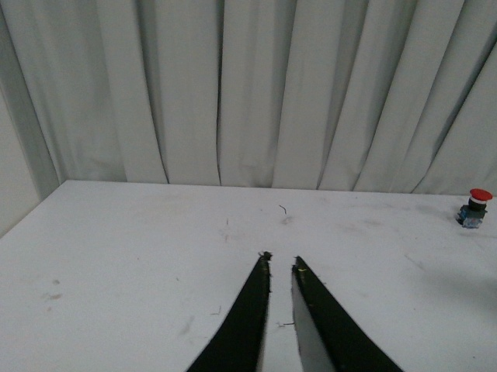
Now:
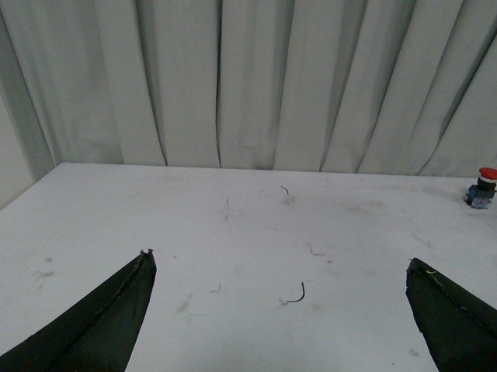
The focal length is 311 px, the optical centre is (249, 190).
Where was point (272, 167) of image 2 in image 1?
[271, 185]
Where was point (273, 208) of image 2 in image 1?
[271, 227]
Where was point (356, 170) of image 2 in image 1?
[351, 189]
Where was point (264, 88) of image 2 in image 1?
[263, 112]
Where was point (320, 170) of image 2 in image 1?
[317, 188]
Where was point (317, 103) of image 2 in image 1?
[314, 126]
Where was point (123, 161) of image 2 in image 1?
[126, 179]
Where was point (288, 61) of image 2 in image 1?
[286, 87]
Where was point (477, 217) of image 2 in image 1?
[468, 237]
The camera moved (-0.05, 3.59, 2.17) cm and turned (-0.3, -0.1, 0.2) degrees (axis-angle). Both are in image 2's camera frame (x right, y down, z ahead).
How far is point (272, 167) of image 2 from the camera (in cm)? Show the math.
Same point in image 1: (271, 185)
Lens distortion: small
Corrected for the turn = (271, 185) rotated by (0.3, 0.1, -0.2) degrees = (272, 183)
Shift in y = 183 - 167 = 16 px
Pixels from centre = 183 - 190 = -7 px
Depth = (focal length * move down - pixels from centre * move ahead) / shift = (311 * 3.59 - (-7) * 2.17) / 16 = (1116.49 - (-15.19)) / 16 = 1131.68 / 16 = 70.7 cm
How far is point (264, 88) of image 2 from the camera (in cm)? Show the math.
Same point in image 1: (263, 112)
Lens distortion: small
Corrected for the turn = (263, 112) rotated by (0.3, 0.1, -0.2) degrees = (263, 110)
Shift in y = 110 - 88 = 22 px
Pixels from centre = 110 - 190 = -80 px
Depth = (focal length * move down - pixels from centre * move ahead) / shift = (311 * 3.59 - (-80) * 2.17) / 22 = (1116.49 - (-173.6)) / 22 = 1290.09 / 22 = 58.6 cm
